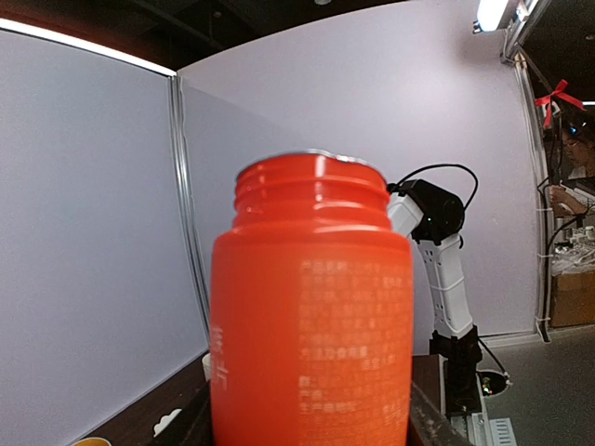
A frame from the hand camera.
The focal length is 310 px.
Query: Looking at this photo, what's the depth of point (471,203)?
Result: About 0.693 m from the camera.
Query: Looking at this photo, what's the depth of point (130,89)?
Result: About 0.799 m from the camera.
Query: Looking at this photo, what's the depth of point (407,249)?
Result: About 0.069 m from the camera.
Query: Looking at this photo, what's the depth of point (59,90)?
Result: About 0.561 m from the camera.
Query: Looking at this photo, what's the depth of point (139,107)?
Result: About 0.835 m from the camera.
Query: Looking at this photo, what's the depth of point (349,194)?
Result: About 0.066 m from the camera.
